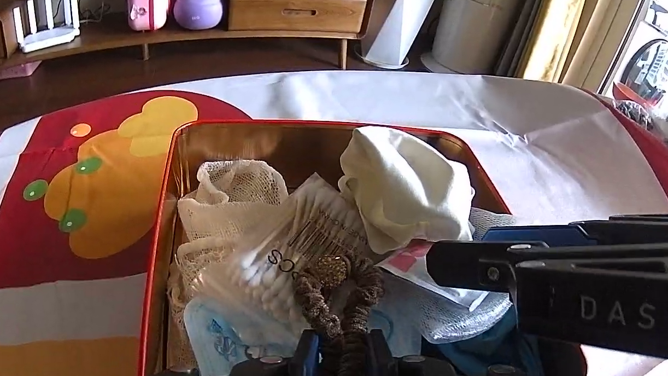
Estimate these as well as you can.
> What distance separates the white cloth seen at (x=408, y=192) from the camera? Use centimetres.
17.4 centimetres
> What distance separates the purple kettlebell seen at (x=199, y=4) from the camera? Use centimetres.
115.1 centimetres
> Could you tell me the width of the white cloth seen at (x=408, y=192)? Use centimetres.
6.1 centimetres
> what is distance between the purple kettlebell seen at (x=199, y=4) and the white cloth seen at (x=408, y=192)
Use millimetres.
1347 millimetres
